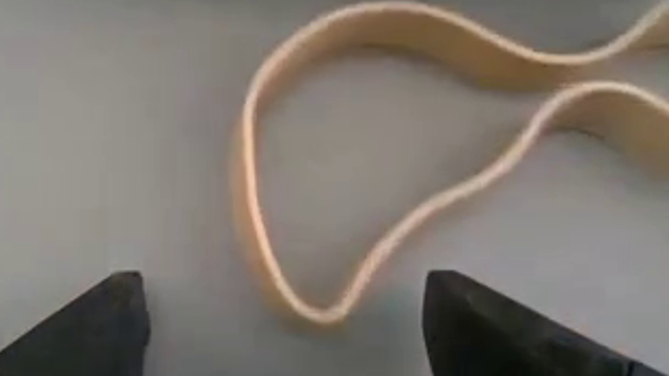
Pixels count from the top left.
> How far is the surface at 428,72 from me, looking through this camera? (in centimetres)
13.5
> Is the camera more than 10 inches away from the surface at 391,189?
No.
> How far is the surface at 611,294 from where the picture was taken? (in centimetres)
13.4
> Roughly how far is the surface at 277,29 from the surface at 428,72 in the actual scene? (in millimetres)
29
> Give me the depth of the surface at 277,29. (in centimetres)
13.0
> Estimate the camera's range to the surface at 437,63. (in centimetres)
13.5
